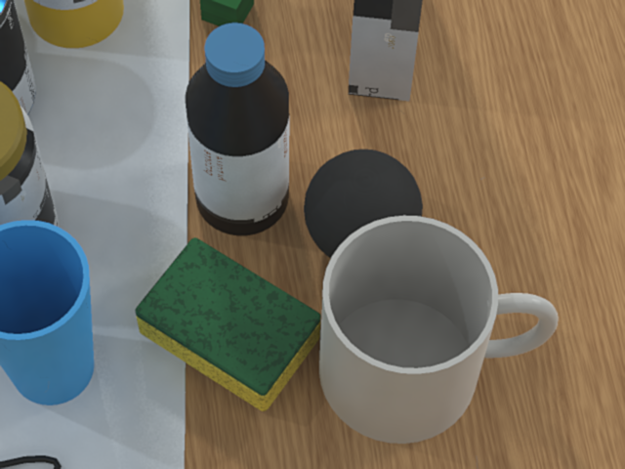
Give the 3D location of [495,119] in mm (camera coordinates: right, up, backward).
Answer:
(111, 70, -924)

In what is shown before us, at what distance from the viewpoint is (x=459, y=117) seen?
3.033 ft

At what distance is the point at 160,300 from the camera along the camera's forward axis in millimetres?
829

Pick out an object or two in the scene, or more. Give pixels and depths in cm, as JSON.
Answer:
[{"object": "bottle", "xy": [238, 133], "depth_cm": 78.9}, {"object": "sponge", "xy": [229, 323], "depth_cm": 82.3}]

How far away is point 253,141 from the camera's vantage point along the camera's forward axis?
79.4cm

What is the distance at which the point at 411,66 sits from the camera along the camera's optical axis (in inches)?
35.29

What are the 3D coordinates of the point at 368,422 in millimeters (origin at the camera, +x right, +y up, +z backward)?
(30, -100, -809)

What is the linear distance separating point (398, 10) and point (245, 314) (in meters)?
0.190

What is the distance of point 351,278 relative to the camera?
32.08 inches

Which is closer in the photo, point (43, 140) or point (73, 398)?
point (73, 398)

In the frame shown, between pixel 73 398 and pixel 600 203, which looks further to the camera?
pixel 600 203

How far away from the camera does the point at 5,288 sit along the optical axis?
2.608 feet

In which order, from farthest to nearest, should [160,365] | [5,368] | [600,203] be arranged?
[600,203], [160,365], [5,368]

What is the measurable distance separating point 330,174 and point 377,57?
95mm

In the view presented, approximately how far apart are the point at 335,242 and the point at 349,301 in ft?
0.111

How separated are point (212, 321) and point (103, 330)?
70 millimetres

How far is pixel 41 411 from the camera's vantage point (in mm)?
828

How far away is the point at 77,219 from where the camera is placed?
2.902 feet
